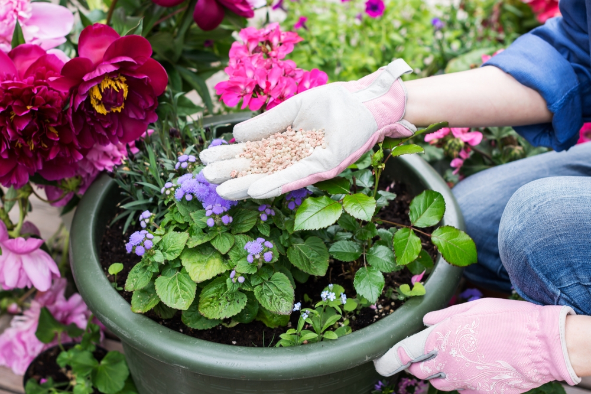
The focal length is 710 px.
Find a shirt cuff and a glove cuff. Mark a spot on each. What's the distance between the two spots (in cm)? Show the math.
Shirt cuff: at (550, 87), depth ≈ 76.9 cm
Glove cuff: at (385, 98), depth ≈ 74.4 cm
Difference across the image ≈ 18.3 cm
Depth difference = 76.9 − 74.4 = 2.5 cm
Straight-line distance = √(difference across the image² + depth difference²) = √(18.3² + 2.5²) = 18.5 cm
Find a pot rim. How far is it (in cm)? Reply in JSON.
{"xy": [250, 355], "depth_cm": 64.8}
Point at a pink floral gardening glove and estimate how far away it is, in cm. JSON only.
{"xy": [317, 110], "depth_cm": 72.4}
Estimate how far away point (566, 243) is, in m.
0.68
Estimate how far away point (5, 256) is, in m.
0.79
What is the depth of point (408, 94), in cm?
76.5
